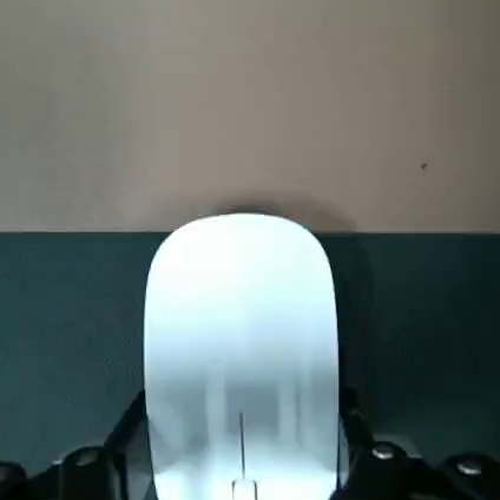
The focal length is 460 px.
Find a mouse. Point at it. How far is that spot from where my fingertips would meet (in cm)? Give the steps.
Where the fingertips would meet: at (250, 405), depth ≈ 15.6 cm
Mouse: at (241, 349), depth ≈ 13.4 cm
Ahead = object depth - fingertip depth = 13.4 - 15.6 = -2.2 cm
Right of the fingertips ≈ -0.1 cm
Down from the fingertips ≈ -2.4 cm
Total distance = √(ahead² + right² + down²) = √((-2.2)² + (-0.1)² + (-2.4)²) = 3.3 cm
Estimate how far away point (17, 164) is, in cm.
16.3
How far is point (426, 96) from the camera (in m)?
0.147
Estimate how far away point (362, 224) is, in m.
0.152
